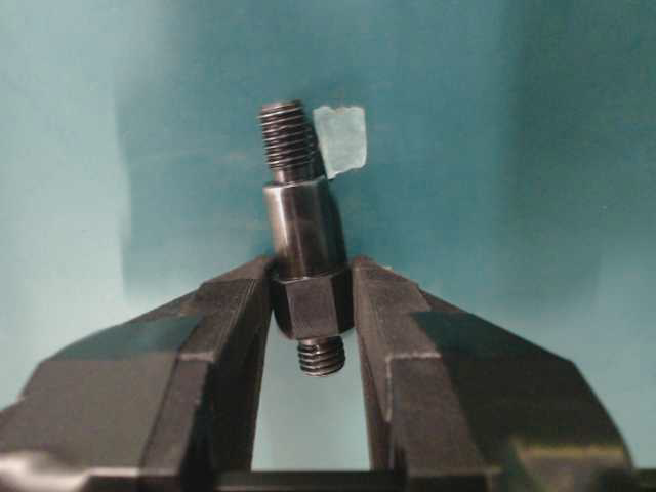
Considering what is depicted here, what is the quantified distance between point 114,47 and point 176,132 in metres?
0.02

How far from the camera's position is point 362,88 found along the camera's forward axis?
0.15 meters

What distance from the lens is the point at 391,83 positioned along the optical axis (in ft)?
0.49

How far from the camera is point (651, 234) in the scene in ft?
0.53

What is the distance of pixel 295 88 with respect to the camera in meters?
0.15

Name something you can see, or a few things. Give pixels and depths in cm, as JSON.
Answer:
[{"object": "shaft", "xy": [299, 231], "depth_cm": 15.9}]

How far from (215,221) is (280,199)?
1.7cm

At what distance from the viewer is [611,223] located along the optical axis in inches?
6.32

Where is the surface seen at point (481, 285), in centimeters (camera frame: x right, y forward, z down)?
(3.9, 16.5, 0.7)

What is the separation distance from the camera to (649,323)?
16.9cm

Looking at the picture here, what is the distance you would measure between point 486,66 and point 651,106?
0.04 m

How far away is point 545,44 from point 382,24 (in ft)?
0.12

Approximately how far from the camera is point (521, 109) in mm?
152

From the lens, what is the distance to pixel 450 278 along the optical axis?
0.17 meters

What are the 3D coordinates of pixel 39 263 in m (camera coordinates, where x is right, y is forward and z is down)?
(-0.072, 0.167, 0.002)
